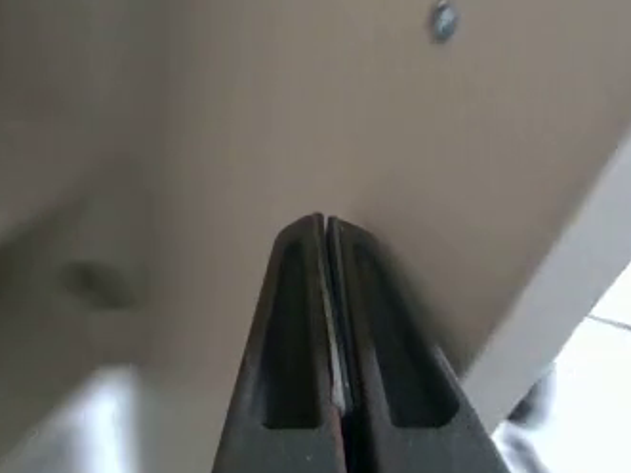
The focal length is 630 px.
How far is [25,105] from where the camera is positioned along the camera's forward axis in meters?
0.498

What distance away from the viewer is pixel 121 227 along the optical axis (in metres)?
0.527

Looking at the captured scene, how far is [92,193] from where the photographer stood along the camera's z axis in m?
0.523

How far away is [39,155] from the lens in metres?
0.469

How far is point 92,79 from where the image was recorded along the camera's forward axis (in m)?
0.454

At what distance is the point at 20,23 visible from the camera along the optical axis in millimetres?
447

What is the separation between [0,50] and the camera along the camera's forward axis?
472mm

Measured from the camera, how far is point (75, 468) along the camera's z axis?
2.262 ft

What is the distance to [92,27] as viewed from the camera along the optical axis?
41.9cm
